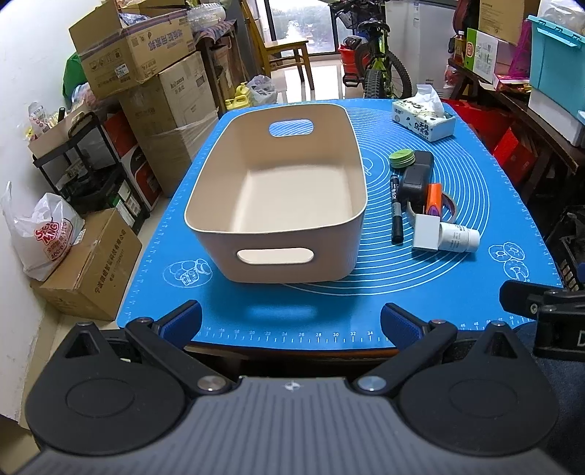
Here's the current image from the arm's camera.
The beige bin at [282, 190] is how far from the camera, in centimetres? 47.3 centimetres.
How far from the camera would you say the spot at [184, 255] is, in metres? 0.407 metres.
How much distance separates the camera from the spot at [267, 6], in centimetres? 220.8 centimetres.
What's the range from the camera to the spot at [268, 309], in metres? 0.330 metres.
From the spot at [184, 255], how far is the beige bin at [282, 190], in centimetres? 20.0 centimetres.
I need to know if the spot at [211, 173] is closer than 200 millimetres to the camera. No.
